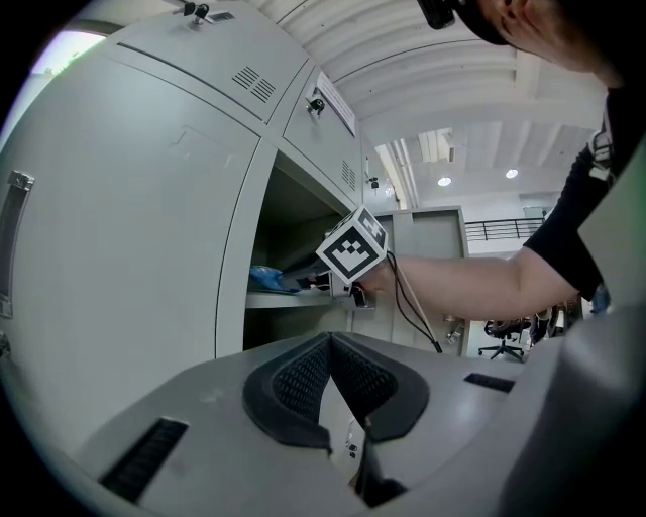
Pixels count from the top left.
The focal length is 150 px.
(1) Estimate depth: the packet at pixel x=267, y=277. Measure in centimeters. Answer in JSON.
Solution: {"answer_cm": 27.3}
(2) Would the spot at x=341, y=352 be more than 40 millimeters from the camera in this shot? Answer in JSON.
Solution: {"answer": true}
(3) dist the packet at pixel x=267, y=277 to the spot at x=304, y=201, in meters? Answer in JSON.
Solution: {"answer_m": 0.194}
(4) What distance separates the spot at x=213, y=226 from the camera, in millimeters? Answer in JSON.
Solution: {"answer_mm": 127}
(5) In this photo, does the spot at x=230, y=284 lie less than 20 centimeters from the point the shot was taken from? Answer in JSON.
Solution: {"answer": true}
